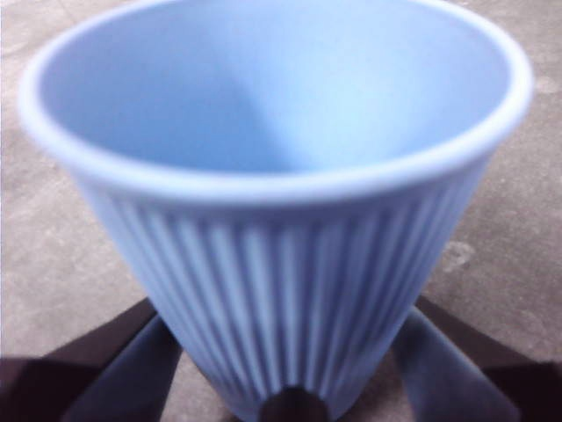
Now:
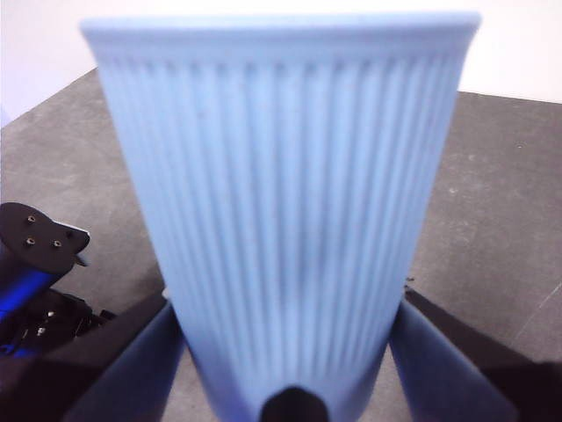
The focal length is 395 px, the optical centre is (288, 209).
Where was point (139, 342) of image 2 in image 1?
on the gripper
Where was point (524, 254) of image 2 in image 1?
out of view
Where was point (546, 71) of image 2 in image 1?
out of view
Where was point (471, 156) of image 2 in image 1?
out of view
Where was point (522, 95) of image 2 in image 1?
out of view
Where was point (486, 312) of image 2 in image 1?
out of view
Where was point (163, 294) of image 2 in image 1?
on the gripper
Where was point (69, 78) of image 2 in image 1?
out of view
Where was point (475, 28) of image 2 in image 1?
moved
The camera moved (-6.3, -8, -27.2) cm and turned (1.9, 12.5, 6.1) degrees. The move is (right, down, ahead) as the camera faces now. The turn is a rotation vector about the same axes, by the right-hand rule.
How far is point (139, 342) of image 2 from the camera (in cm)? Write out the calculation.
Same point in image 1: it moves with the camera, so can't triangulate
Estimated depth ≈ 8.7 cm
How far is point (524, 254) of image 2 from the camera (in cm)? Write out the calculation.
Same point in image 1: out of view, so can't triangulate
Estimated depth ≈ 47.0 cm
